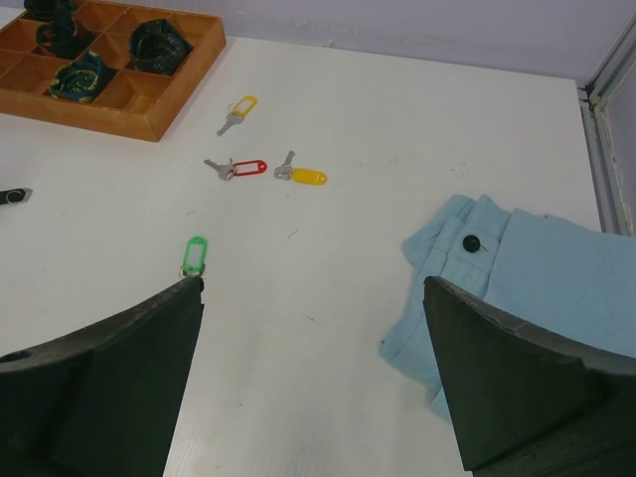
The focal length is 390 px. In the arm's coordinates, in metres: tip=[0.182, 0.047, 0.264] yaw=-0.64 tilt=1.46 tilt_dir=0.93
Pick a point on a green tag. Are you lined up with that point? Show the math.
Green tag: pixel (197, 245)
Where the gripper would land if lowered straight down: (322, 404)
Gap right in the picture: about -0.147 m
Gap up in the picture: about 0.177 m
Picture right, in the arm's axes = (cos(yaw), sin(yaw)) = (cos(-0.64), sin(-0.64)) = (0.802, -0.597)
Picture up, in the arm's axes = (-sin(yaw), cos(yaw)) = (0.597, 0.802)
Move = gap right * picture right + gap up * picture up = -0.147 * (0.802, -0.597) + 0.177 * (0.597, 0.802) = (-0.012, 0.230) m
Target = tip + move = (0.182, 0.047) + (-0.012, 0.230) = (0.170, 0.277) m
Distance to move = sqrt((-0.012)^2 + 0.230^2) = 0.230 m
Lined up (within 0.02 m)? 0.230 >= 0.02, so no
